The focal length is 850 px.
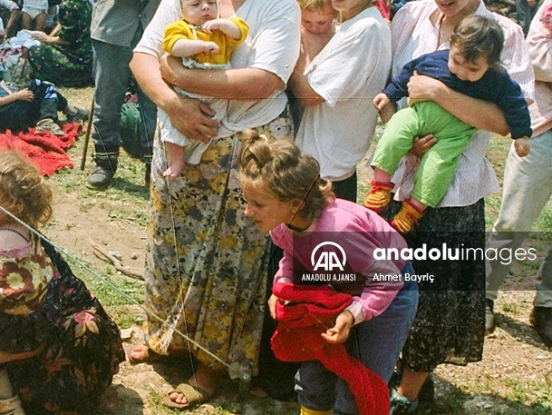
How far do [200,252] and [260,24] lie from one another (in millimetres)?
796

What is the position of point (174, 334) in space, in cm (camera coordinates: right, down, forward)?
(-36, 45, 302)

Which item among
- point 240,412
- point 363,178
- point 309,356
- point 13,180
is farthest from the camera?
point 363,178

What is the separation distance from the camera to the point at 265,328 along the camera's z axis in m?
3.03

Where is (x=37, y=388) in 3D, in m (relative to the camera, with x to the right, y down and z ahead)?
(-0.72, 0.54, 2.55)

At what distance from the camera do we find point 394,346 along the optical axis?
2550mm

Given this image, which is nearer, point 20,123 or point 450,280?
point 20,123

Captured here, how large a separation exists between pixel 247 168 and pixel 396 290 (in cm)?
55

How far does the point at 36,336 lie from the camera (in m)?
2.46

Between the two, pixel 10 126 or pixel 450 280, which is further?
pixel 450 280

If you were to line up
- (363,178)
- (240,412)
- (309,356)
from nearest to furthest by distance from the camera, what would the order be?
(309,356)
(240,412)
(363,178)

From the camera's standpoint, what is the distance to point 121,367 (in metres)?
3.04

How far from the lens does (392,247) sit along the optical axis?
98.2 inches

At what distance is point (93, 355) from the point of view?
263 centimetres

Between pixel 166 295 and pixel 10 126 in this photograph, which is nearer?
pixel 10 126

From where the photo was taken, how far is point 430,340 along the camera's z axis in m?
2.93

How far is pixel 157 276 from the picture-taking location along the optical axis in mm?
2977

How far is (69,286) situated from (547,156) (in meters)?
2.06

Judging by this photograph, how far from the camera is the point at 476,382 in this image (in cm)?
342

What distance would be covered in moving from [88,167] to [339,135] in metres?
0.83

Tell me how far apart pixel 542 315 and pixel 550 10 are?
4.36 ft

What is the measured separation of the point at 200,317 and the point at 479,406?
1.11 metres

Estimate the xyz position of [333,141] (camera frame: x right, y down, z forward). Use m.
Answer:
(0.18, -0.22, 2.78)
